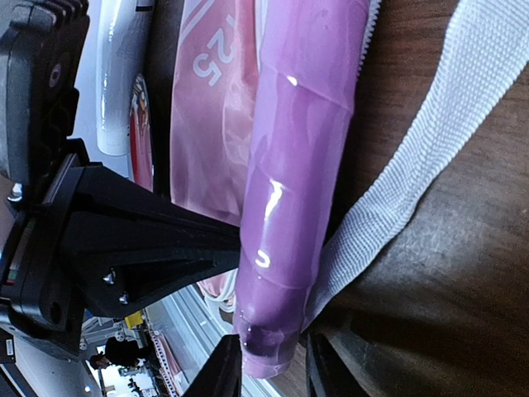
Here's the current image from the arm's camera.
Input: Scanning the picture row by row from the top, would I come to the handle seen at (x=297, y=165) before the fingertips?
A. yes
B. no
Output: A
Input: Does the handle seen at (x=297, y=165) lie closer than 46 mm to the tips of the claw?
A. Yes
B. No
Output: B
